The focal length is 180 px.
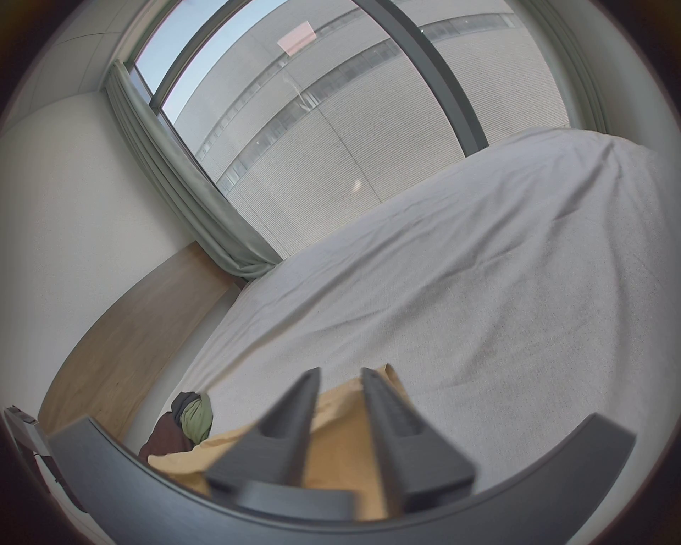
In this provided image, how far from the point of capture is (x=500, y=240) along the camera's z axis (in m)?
0.229

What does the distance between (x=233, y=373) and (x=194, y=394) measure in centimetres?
14.7

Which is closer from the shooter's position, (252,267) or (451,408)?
(451,408)

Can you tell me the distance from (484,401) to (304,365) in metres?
0.261

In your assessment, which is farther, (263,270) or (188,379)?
(263,270)

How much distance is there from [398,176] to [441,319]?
0.889 metres

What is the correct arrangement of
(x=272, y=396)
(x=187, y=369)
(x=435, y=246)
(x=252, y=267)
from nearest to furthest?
(x=272, y=396), (x=435, y=246), (x=187, y=369), (x=252, y=267)

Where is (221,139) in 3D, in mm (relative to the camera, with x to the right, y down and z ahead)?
(-707, -798, 828)

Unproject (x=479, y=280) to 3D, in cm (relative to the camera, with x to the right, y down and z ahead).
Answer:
(18.7, 0.9, 21.0)

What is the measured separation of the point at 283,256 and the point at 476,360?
1.198 meters

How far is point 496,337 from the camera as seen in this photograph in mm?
148

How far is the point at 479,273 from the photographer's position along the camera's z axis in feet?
0.718

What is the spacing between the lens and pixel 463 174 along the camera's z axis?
52.0cm

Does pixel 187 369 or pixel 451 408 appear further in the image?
pixel 187 369

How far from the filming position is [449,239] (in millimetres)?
314

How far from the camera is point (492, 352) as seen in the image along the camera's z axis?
13.9 cm

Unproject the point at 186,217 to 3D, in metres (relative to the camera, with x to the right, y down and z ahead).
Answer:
(-0.948, -0.343, 0.902)

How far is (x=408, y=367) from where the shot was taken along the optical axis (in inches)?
7.38

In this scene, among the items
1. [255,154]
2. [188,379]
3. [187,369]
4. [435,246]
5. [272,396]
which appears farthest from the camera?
[255,154]

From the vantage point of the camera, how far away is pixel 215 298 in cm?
98.9

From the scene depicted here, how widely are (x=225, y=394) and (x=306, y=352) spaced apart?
0.857 feet

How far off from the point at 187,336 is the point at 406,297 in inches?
41.92

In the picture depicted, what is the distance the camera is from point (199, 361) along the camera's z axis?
630 mm
